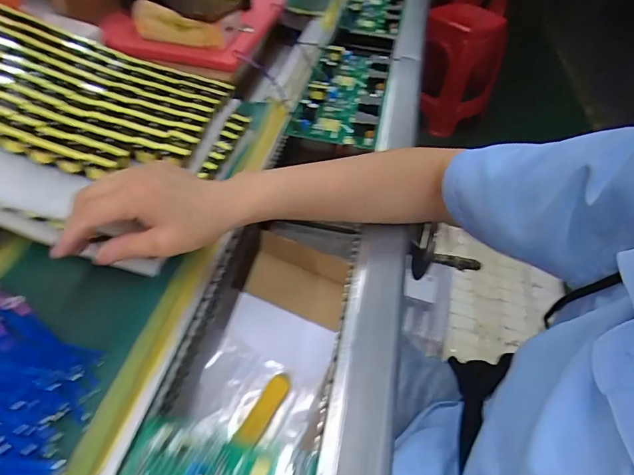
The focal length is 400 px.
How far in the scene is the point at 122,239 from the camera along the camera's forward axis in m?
0.304

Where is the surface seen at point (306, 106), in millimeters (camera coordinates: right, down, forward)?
(-15, -178, 542)

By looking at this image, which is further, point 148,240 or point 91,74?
point 91,74

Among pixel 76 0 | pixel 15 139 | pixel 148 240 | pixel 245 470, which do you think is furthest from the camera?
pixel 76 0

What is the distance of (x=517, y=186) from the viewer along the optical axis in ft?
0.959

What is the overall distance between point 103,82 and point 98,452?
0.346 metres

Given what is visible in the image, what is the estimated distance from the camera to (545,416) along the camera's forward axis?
0.207 m

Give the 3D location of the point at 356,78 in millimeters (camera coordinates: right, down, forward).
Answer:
(64, -257, 646)

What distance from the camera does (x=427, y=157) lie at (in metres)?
0.388

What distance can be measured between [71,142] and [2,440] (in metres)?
0.236

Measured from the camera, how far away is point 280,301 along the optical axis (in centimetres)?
46.2

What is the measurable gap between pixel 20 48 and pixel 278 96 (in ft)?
0.953

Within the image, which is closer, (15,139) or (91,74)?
(15,139)

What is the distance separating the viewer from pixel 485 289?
0.961 metres

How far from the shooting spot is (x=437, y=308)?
2.770 ft

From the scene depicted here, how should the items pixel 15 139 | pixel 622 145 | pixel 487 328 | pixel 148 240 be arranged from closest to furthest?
pixel 622 145
pixel 148 240
pixel 15 139
pixel 487 328

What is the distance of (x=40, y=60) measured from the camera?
0.407 m

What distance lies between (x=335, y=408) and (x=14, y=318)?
0.847 feet

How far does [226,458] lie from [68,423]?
0.105 metres

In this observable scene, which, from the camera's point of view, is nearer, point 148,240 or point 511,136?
point 148,240

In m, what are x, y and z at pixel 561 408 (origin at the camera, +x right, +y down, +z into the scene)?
(0.123, 0.086, 0.201)

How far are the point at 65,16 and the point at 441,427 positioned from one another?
0.739m

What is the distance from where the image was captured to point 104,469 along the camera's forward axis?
0.822 ft
